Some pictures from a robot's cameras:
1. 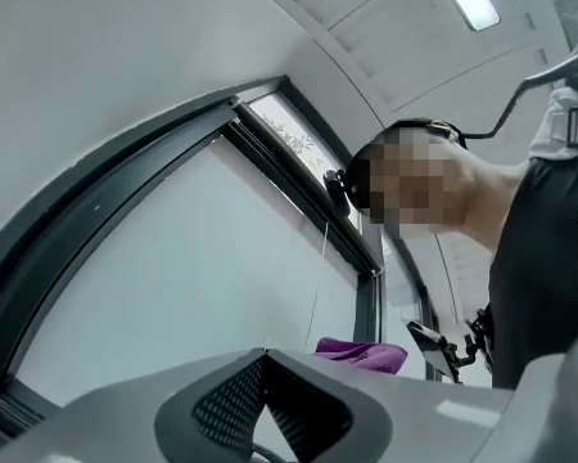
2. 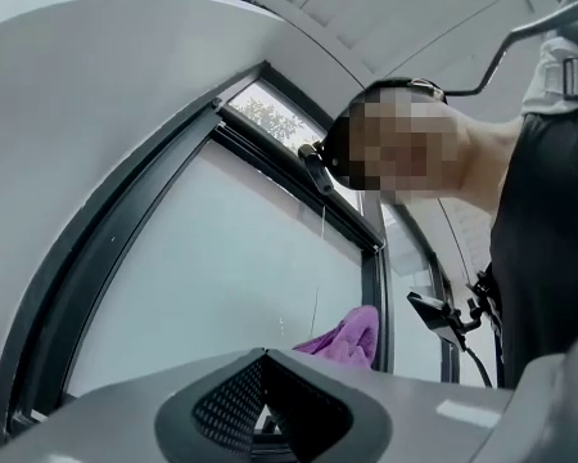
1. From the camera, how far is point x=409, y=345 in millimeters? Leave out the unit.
881
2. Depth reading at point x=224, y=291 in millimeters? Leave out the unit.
389
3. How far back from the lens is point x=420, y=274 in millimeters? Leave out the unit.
1657
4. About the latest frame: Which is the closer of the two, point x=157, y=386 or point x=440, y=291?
point x=157, y=386
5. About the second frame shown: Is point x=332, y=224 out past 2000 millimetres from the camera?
no
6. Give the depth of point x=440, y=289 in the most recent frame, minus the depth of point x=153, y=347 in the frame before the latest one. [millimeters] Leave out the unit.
1588
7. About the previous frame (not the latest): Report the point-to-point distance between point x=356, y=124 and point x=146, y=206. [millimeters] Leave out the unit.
1398
